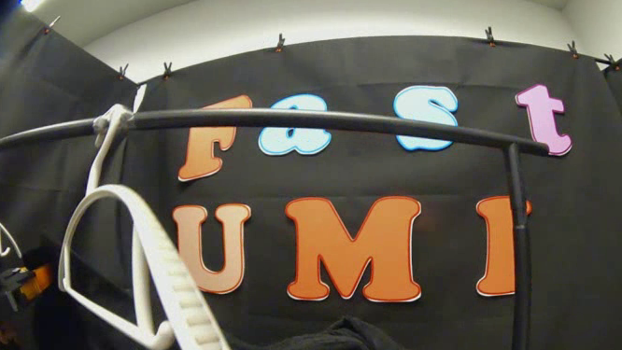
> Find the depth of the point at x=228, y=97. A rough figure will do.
108 cm
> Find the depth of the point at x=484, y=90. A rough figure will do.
80 cm
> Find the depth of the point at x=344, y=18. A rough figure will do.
127 cm
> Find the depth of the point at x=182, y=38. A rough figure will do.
142 cm
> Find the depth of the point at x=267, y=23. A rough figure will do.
131 cm
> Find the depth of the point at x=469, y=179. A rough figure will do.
74 cm
